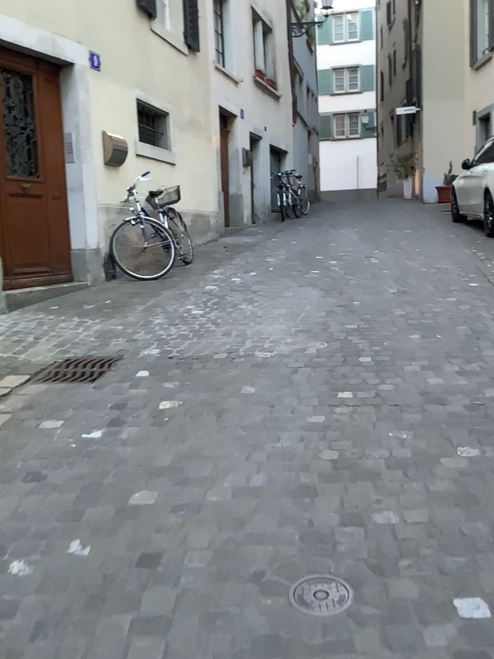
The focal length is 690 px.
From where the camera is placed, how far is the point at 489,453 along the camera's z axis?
9.10ft

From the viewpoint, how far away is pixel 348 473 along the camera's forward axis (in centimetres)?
272

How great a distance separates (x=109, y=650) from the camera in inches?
73.8

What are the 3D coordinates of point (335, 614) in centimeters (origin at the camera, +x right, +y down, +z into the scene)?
(24, 78, 193)

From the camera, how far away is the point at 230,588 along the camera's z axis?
6.82ft

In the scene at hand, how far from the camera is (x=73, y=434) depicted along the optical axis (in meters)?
3.25

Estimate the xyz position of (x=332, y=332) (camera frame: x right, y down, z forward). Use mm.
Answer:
(576, 21, 4687)

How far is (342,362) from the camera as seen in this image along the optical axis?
13.3 ft

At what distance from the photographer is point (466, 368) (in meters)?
3.82

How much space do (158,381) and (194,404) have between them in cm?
45

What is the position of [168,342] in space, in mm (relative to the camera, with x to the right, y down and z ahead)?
(-529, 87, 4685)

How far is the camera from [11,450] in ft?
10.3

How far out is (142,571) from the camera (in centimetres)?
220

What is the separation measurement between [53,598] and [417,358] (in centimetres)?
258

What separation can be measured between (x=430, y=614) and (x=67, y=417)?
82.9 inches

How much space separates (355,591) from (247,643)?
0.36 metres

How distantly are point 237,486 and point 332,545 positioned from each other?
0.53 m
